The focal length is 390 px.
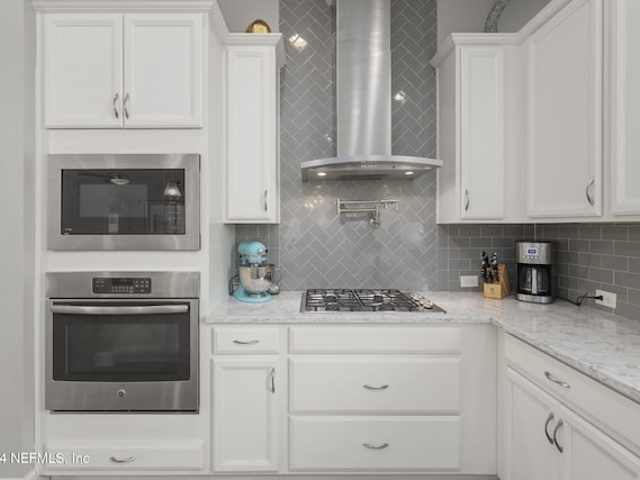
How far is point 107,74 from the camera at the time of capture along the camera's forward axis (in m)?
1.93

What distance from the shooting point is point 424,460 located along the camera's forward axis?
192 centimetres

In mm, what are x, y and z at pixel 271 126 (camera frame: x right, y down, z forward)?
(-274, -647, 2213)

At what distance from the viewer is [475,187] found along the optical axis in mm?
2285

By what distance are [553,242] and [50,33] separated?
302cm

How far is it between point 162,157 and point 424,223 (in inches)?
65.9

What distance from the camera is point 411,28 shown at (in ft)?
8.59

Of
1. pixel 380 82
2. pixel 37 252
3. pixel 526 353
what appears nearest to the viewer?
pixel 526 353

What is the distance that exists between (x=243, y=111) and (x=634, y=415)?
2.13 metres

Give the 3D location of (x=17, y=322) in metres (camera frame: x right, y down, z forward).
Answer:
(-1.43, 0.39, 1.86)

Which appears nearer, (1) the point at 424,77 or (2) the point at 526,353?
(2) the point at 526,353

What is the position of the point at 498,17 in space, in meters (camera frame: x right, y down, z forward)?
(1.14, -1.41, 2.45)

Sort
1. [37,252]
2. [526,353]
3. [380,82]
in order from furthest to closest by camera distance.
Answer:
[380,82] > [37,252] > [526,353]

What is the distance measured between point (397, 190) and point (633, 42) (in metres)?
1.41

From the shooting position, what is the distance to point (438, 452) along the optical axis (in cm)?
192

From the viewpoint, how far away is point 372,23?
7.56ft

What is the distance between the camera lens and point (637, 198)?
55.7 inches

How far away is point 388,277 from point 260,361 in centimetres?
110

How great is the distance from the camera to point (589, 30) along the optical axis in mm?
1641

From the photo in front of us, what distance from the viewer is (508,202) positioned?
2.26 meters

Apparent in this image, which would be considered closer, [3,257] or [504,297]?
[3,257]

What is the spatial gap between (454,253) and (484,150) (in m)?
0.72

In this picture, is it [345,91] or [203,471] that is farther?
[345,91]
